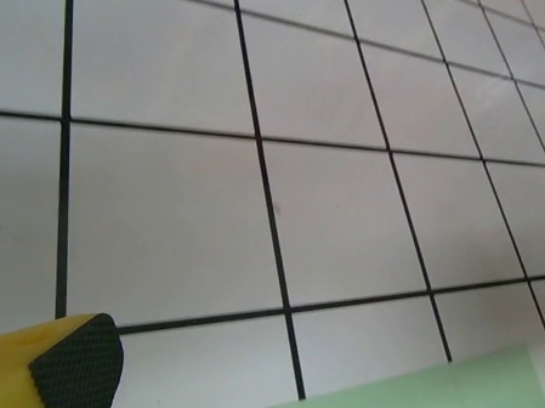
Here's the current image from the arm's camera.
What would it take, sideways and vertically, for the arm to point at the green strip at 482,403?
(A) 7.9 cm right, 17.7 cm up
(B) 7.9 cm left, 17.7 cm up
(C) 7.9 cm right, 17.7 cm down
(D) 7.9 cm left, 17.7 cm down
C
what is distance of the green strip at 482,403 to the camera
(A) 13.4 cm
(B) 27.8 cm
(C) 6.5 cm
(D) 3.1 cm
B
